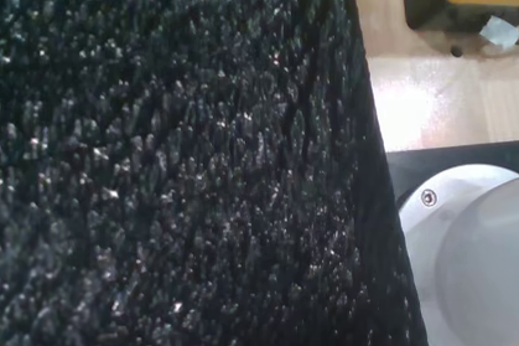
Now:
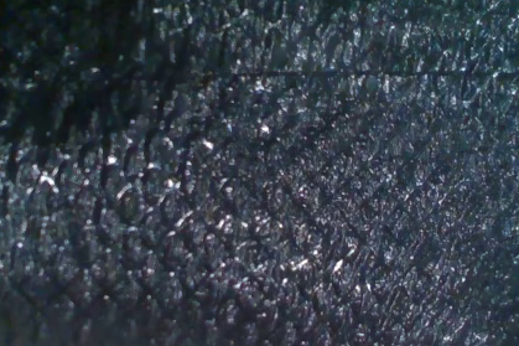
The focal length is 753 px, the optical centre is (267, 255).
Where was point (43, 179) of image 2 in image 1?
out of view
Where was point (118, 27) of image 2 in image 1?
out of view
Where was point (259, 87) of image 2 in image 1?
out of view
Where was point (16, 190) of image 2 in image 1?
out of view
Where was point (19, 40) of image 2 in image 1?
out of view
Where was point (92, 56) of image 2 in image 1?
out of view
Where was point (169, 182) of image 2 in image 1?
out of view
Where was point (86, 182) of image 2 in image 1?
out of view
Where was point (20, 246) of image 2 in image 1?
out of view
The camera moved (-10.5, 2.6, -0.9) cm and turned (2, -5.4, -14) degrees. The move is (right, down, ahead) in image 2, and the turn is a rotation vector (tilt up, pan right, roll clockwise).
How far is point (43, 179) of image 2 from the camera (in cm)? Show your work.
Same point in image 1: out of view, so can't triangulate
Depth by eye ≈ 22.0 cm
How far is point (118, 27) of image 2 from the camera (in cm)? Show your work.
Same point in image 1: out of view, so can't triangulate
Depth by eye ≈ 23.3 cm
